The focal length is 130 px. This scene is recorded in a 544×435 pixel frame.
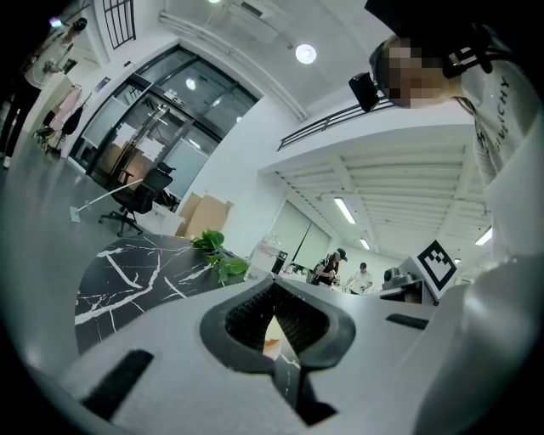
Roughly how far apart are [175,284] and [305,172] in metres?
3.142

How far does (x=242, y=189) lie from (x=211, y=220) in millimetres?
1082

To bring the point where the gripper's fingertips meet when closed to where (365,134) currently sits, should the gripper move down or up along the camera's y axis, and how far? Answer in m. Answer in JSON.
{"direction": "up", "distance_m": 1.034}

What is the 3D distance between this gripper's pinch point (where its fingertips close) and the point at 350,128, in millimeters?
2104

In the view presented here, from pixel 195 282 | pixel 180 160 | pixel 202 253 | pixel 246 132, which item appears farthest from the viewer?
pixel 246 132

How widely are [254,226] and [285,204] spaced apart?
4.270ft

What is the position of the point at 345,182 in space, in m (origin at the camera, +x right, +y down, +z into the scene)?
(1.369, -0.651, 2.196)

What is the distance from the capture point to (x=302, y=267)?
16.461 feet

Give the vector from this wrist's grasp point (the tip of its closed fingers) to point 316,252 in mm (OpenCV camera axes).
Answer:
(1928, 1562, 5318)

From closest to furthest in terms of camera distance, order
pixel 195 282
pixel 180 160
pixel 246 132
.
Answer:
pixel 195 282
pixel 180 160
pixel 246 132

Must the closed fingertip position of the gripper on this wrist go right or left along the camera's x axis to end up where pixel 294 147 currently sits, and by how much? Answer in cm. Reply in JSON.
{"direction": "right", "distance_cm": 41.5}

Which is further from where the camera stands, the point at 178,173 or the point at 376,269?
the point at 376,269

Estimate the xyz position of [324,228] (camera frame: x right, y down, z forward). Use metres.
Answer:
(2.157, 0.525, 5.177)

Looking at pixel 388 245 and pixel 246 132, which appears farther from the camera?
pixel 388 245

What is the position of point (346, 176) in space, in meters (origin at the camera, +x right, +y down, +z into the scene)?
(1.341, -0.740, 2.108)

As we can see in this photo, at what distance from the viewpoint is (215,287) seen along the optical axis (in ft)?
0.946

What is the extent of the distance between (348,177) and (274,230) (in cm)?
259.8

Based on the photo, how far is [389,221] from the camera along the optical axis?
2669mm

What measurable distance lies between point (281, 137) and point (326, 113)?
58.48 inches

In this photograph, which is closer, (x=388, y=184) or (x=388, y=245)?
(x=388, y=184)

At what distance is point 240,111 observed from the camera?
3107 millimetres

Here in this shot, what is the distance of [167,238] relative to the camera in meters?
0.395

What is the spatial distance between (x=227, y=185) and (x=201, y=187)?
2.017ft

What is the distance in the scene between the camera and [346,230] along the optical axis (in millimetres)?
4851

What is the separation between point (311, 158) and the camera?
202.8cm

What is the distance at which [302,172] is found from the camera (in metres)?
3.029

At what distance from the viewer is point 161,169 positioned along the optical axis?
5.352 ft
